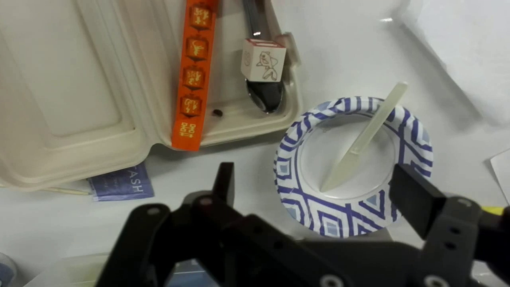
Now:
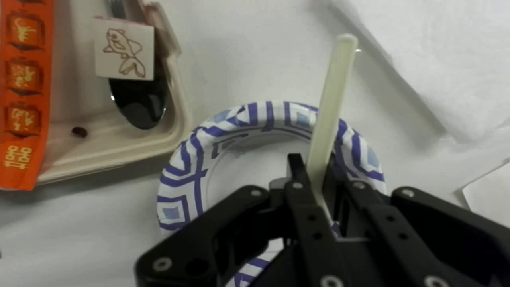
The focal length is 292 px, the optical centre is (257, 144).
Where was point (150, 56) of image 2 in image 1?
[281, 67]
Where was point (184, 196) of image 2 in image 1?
[290, 157]
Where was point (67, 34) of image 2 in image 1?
[217, 48]
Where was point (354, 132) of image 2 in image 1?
[415, 118]
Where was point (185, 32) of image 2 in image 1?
[296, 45]
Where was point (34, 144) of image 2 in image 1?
[197, 121]
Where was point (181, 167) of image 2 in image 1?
[295, 139]
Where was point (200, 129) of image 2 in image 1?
[310, 114]
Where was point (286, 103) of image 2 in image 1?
[370, 98]
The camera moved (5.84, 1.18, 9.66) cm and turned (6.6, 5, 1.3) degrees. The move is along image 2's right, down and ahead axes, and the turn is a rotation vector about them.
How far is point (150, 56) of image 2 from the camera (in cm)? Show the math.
Same point in image 1: (281, 67)
Lens distortion: small
With the camera's turn undone = (281, 67) rotated by (-6.6, -5, -1.3) degrees = (254, 102)
Shift in x = 254 - 150 = 104 px
Pixels from centre = 254 - 257 = -3 px
Depth = (focal length * move right - pixels from centre * move ahead) / shift = (292 * 5.84 - (-3) * 9.66) / 104 = (1705.28 - (-28.98)) / 104 = 1734.26 / 104 = 16.7 cm
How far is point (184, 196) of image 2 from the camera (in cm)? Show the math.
Same point in image 1: (290, 157)
Lens distortion: small
With the camera's turn undone = (290, 157) rotated by (-6.6, -5, -1.3) degrees = (265, 190)
Shift in x = 265 - 184 = 81 px
Pixels from centre = 265 - 257 = 8 px
Depth = (focal length * move right - pixels from centre * move ahead) / shift = (292 * 5.84 - 8 * 9.66) / 81 = (1705.28 - 77.28) / 81 = 1628 / 81 = 20.1 cm
